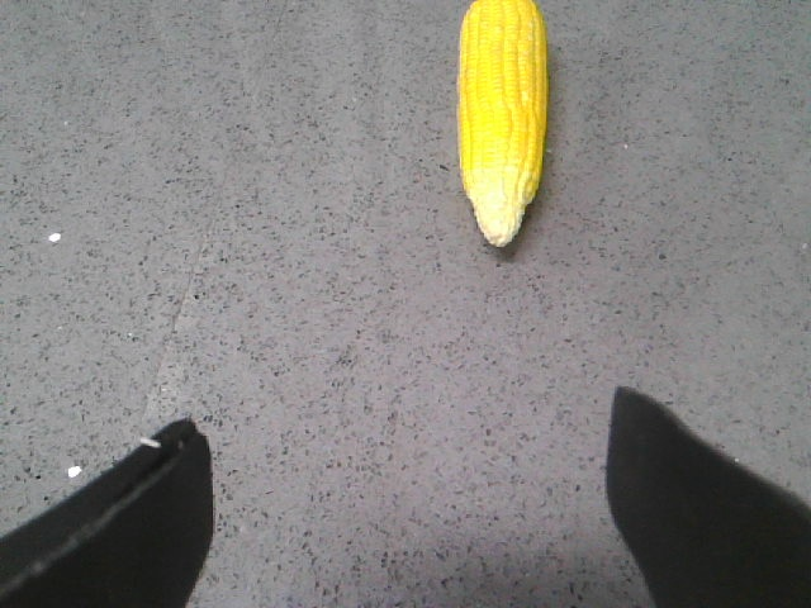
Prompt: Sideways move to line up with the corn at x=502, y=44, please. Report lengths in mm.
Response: right 51 millimeters

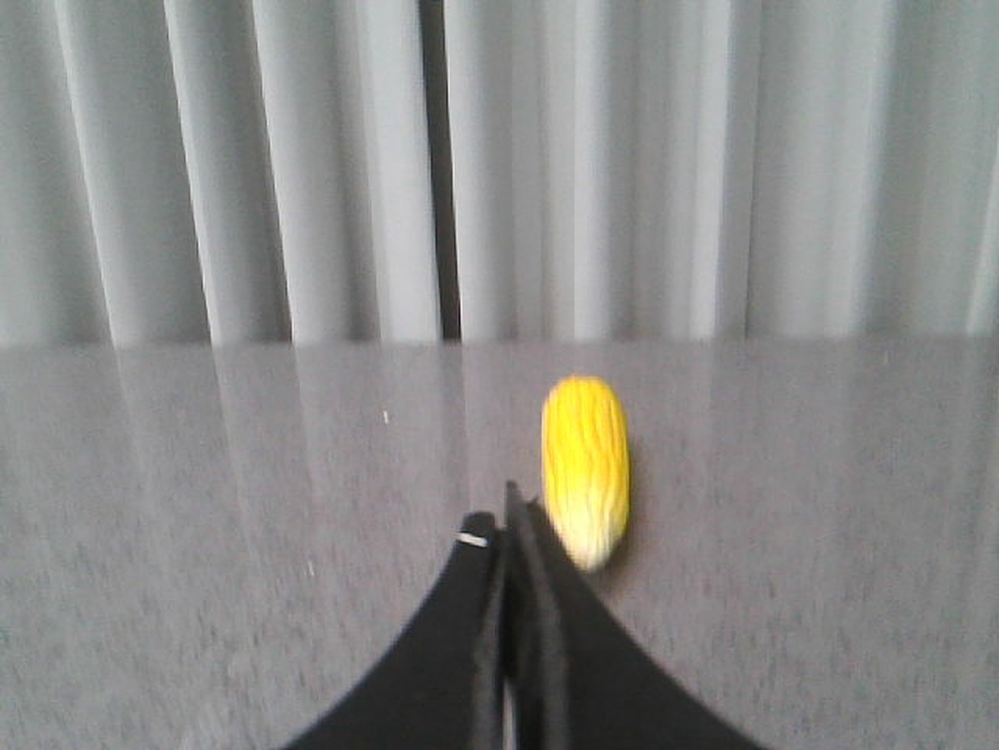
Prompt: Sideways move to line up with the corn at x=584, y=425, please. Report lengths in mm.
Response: right 46 millimeters

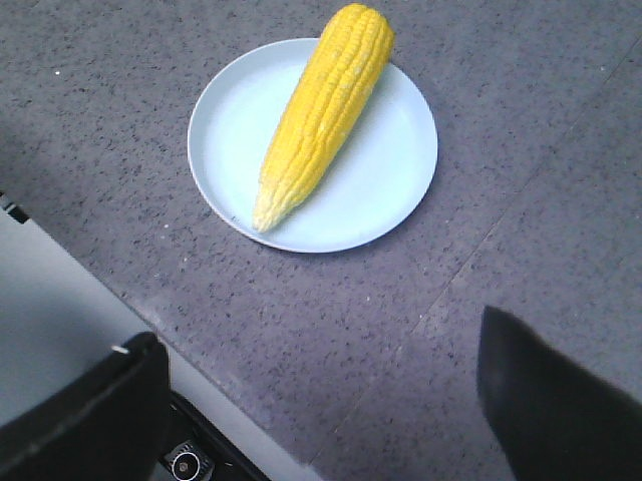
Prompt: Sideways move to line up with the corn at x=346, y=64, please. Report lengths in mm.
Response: right 15 millimeters

